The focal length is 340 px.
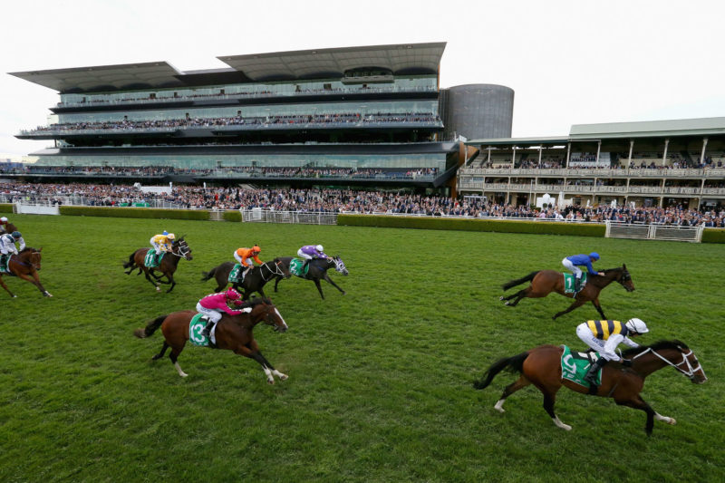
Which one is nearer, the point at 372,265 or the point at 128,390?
the point at 128,390

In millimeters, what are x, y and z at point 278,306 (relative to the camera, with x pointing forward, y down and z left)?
(7816, 1488, 1912)

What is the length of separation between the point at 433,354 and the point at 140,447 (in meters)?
4.07

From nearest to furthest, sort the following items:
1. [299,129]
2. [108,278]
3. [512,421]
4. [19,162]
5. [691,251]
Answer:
[512,421] → [108,278] → [691,251] → [299,129] → [19,162]

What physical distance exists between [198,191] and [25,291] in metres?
30.4

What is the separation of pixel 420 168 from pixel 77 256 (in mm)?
30974

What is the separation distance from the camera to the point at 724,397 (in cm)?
454

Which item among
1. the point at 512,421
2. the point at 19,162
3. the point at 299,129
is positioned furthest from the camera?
the point at 19,162

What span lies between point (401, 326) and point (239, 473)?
3.94 meters

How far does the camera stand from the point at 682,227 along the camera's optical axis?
1717 centimetres

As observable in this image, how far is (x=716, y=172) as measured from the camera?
2694 cm

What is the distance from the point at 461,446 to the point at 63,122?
7046 cm

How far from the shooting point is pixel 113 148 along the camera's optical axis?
47562mm

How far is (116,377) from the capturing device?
16.2 feet

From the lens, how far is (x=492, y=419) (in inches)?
163

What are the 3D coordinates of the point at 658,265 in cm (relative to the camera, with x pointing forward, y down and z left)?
(1175, 81, -1014)

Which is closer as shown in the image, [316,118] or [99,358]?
[99,358]

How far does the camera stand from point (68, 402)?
436cm

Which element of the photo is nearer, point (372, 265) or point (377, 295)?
point (377, 295)

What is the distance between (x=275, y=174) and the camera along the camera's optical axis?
1576 inches

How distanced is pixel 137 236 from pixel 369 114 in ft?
99.2

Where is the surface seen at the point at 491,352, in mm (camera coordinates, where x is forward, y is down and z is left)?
(5648, 1837, -2128)

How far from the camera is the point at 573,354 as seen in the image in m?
3.92
